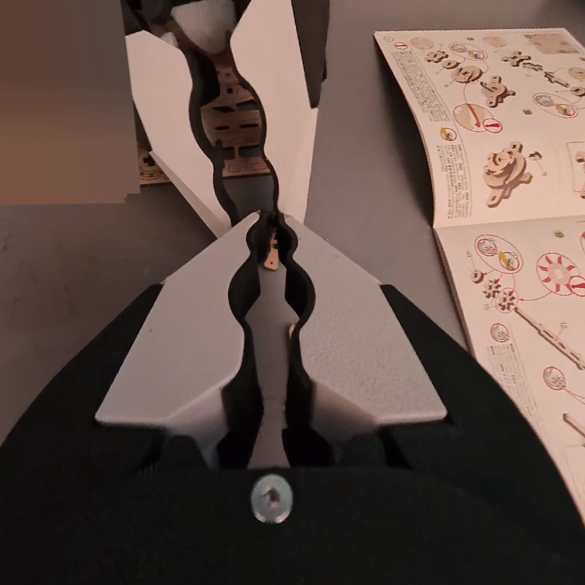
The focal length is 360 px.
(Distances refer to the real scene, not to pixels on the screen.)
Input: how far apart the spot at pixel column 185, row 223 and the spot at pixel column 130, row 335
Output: 110 mm
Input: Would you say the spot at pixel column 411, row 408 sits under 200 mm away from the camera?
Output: yes
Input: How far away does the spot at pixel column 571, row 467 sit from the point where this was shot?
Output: 167 mm
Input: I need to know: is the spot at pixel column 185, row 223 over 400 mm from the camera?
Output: no
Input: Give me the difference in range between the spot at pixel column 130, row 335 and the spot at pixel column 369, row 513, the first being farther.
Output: 27 mm
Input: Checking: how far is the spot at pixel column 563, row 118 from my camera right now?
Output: 198 mm
